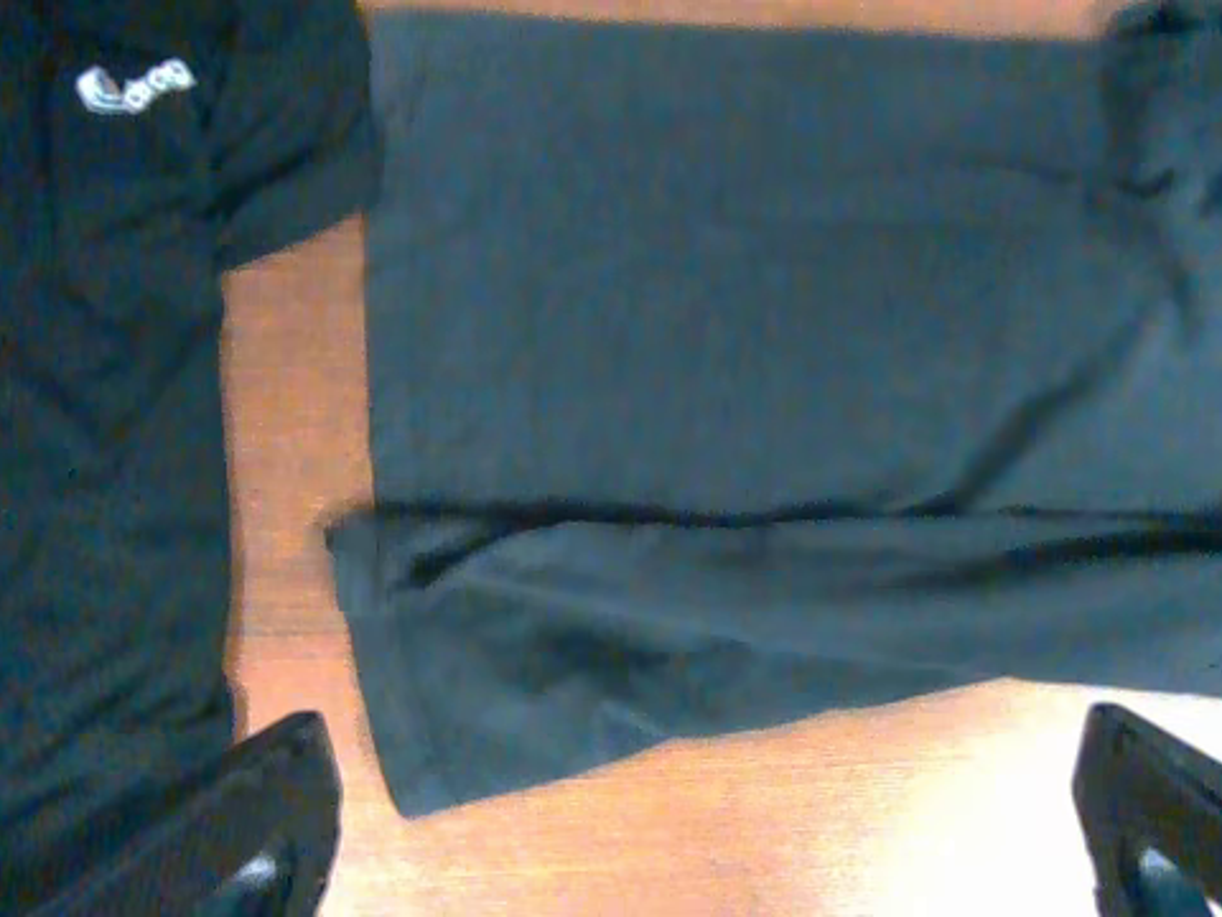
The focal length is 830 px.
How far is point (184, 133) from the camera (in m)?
0.359
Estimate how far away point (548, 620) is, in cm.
36.4
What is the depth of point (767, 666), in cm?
37.1
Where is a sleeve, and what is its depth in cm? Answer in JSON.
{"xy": [288, 131], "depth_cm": 36.9}
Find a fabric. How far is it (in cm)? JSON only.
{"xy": [80, 212], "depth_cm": 35.3}
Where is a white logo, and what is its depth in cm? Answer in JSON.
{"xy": [108, 100], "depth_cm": 35.8}
